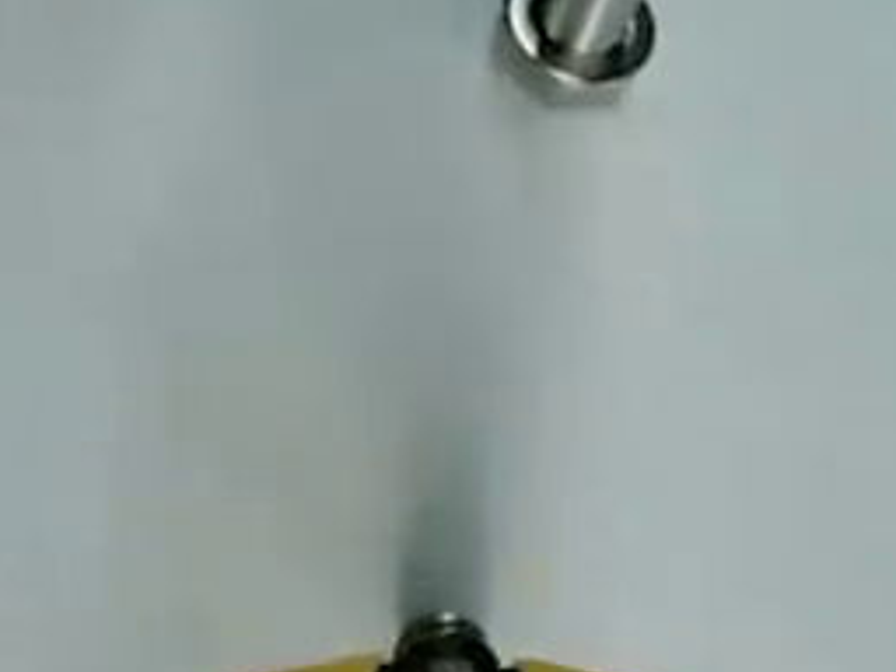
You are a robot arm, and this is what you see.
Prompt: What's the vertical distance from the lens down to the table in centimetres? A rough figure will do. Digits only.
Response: 15

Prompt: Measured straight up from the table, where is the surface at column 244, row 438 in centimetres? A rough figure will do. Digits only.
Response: 0

